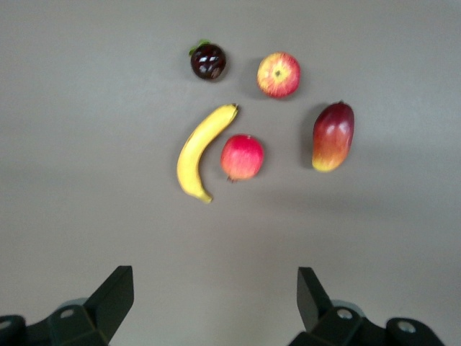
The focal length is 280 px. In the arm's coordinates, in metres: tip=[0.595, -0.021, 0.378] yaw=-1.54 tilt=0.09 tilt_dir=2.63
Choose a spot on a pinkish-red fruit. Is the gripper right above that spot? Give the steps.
Pinkish-red fruit: at (242, 155)
Where the gripper would land: (236, 176)
Gap right in the picture: about 0.013 m
Gap up in the picture: about 0.047 m
Picture right, in the arm's axes = (cos(yaw), sin(yaw)) = (cos(-1.54), sin(-1.54)) = (0.031, -1.000)
Picture up, in the arm's axes = (-sin(yaw), cos(yaw)) = (1.000, 0.031)
Move = gap right * picture right + gap up * picture up = 0.013 * (0.031, -1.000) + 0.047 * (1.000, 0.031) = (0.047, -0.012) m
New position = tip + move = (0.595, -0.021) + (0.047, -0.012) = (0.642, -0.033) m
Length of the move = sqrt(0.047^2 + (-0.012)^2) = 0.049 m
Lined up (within 0.02 m)? 0.049 >= 0.02, so no
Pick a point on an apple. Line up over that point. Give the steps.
Apple: at (279, 71)
Where the gripper would land: (236, 176)
Gap right in the picture: about 0.074 m
Gap up in the picture: about 0.179 m
Picture right, in the arm's axes = (cos(yaw), sin(yaw)) = (cos(-1.54), sin(-1.54)) = (0.031, -1.000)
Picture up, in the arm's axes = (-sin(yaw), cos(yaw)) = (1.000, 0.031)
Move = gap right * picture right + gap up * picture up = 0.074 * (0.031, -1.000) + 0.179 * (1.000, 0.031) = (0.181, -0.068) m
New position = tip + move = (0.595, -0.021) + (0.181, -0.068) = (0.776, -0.089) m
Length of the move = sqrt(0.181^2 + (-0.068)^2) = 0.193 m
Lined up to begin with (within 0.02 m)? 0.193 >= 0.02, so no
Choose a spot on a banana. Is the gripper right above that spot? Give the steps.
Banana: at (221, 117)
Where the gripper would land: (236, 176)
Gap right in the picture: about -0.023 m
Gap up in the picture: about 0.112 m
Picture right, in the arm's axes = (cos(yaw), sin(yaw)) = (cos(-1.54), sin(-1.54)) = (0.031, -1.000)
Picture up, in the arm's axes = (-sin(yaw), cos(yaw)) = (1.000, 0.031)
Move = gap right * picture right + gap up * picture up = -0.023 * (0.031, -1.000) + 0.112 * (1.000, 0.031) = (0.111, 0.026) m
New position = tip + move = (0.595, -0.021) + (0.111, 0.026) = (0.706, 0.005) m
Length of the move = sqrt(0.111^2 + 0.026^2) = 0.114 m
Lined up (within 0.02 m)? 0.114 >= 0.02, so no
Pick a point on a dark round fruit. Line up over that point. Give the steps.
Dark round fruit: at (209, 57)
Where the gripper would land: (236, 176)
Gap right in the picture: about -0.039 m
Gap up in the picture: about 0.207 m
Picture right, in the arm's axes = (cos(yaw), sin(yaw)) = (cos(-1.54), sin(-1.54)) = (0.031, -1.000)
Picture up, in the arm's axes = (-sin(yaw), cos(yaw)) = (1.000, 0.031)
Move = gap right * picture right + gap up * picture up = -0.039 * (0.031, -1.000) + 0.207 * (1.000, 0.031) = (0.206, 0.045) m
New position = tip + move = (0.595, -0.021) + (0.206, 0.045) = (0.801, 0.024) m
Length of the move = sqrt(0.206^2 + 0.045^2) = 0.211 m
Lined up to begin with (within 0.02 m)? 0.211 >= 0.02, so no
